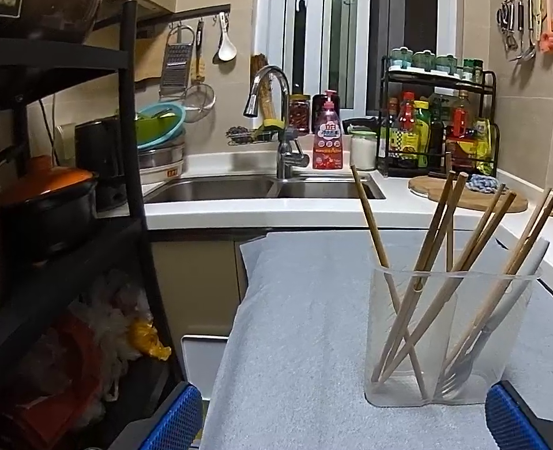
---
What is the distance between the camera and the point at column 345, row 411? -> Roughly 12.0 inches
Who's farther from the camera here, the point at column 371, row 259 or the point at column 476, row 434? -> The point at column 371, row 259
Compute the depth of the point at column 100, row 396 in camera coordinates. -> Roughly 26.1 inches
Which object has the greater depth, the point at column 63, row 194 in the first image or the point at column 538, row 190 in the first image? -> The point at column 538, row 190 in the first image
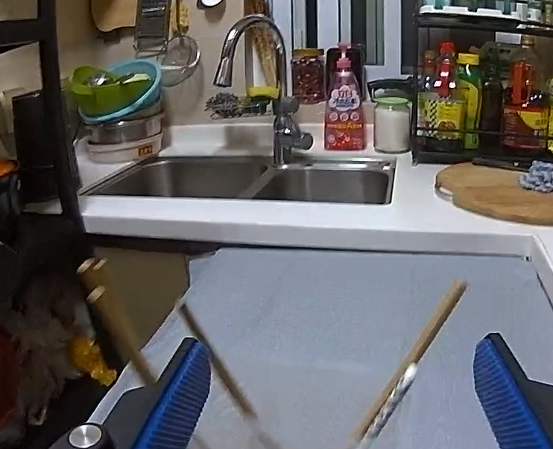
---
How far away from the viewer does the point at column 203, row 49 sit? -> Roughly 49.1 inches
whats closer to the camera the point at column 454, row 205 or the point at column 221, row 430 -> The point at column 221, row 430
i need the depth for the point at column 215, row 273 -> Roughly 27.2 inches
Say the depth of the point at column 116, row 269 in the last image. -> Roughly 34.5 inches
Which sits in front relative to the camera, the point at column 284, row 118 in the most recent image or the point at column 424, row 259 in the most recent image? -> The point at column 424, row 259 in the most recent image
